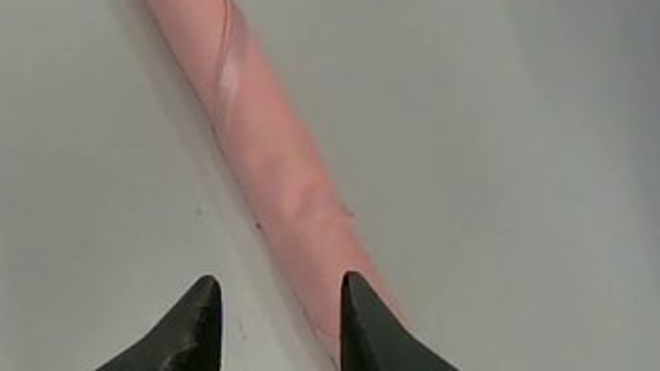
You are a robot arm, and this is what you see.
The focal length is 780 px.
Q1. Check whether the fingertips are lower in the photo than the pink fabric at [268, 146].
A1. Yes.

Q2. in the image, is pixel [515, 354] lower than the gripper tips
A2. Yes.

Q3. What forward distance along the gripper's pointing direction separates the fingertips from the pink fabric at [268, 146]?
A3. Around 14.8 cm to go.

